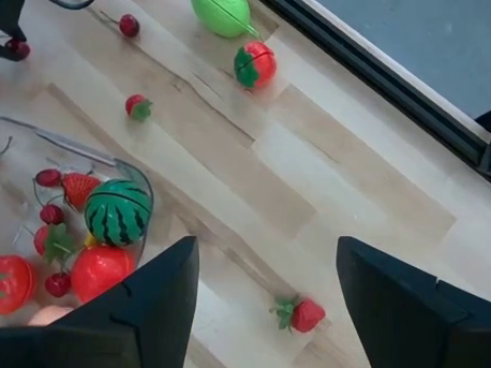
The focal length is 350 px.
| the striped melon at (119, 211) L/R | left |
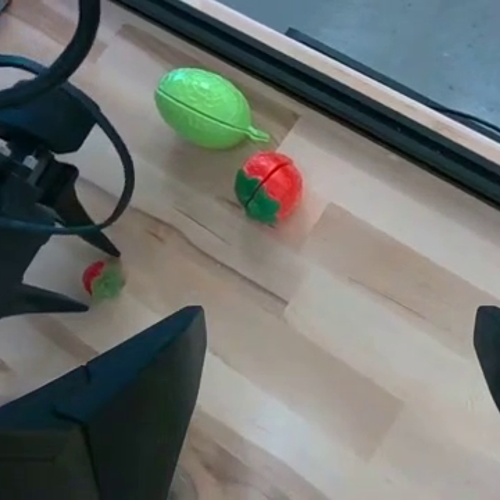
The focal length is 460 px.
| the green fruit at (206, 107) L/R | left |
